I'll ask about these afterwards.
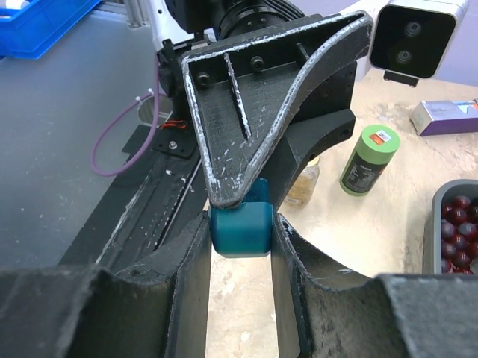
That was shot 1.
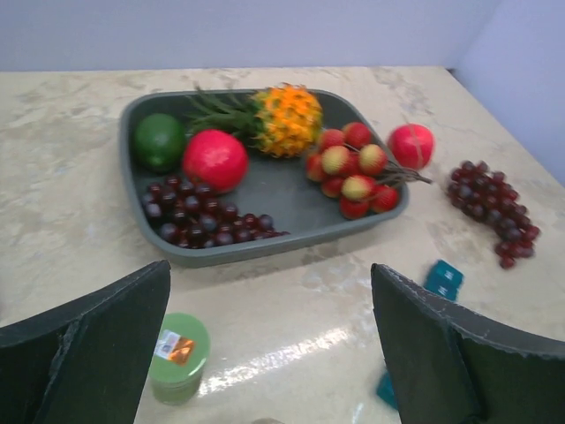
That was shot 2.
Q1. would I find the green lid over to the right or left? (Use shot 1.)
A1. Right.

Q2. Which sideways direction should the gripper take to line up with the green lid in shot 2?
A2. Left.

